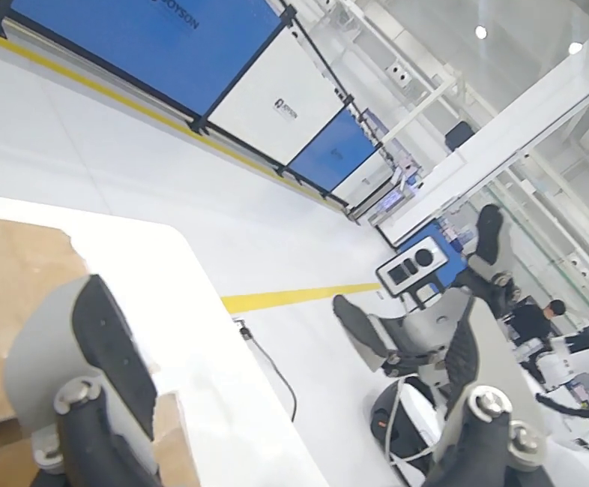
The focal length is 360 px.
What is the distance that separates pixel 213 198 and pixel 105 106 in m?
0.820

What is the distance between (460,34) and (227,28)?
482.3 centimetres

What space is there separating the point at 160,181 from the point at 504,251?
2.055m

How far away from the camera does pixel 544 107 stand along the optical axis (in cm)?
443.7

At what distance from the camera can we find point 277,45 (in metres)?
2.783

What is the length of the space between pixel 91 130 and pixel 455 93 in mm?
5588

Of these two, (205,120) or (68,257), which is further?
(205,120)

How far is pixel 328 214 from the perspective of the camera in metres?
4.720

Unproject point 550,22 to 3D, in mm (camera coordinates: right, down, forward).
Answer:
(3336, -2896, 4752)

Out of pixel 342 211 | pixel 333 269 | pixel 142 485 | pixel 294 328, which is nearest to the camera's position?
pixel 142 485

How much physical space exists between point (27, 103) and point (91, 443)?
2.019 m

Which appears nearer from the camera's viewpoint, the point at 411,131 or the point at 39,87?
the point at 39,87

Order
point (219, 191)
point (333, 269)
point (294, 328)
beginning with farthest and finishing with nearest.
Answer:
point (333, 269) > point (219, 191) > point (294, 328)

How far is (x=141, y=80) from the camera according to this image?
244.6 cm

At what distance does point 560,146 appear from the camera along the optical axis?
5.495m

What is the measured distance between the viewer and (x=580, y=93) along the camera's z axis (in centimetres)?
419.6

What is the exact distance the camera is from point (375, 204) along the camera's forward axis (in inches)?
226.82

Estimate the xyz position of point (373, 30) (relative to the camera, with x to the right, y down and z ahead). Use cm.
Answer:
(123.3, -333.5, 590.2)

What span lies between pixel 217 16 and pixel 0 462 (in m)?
2.729

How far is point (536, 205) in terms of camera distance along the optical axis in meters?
5.812

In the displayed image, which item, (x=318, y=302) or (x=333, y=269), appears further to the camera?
(x=333, y=269)

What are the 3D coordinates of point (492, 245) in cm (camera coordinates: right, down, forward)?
(13.7, 0.2, 24.8)

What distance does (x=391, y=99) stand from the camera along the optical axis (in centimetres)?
601.2
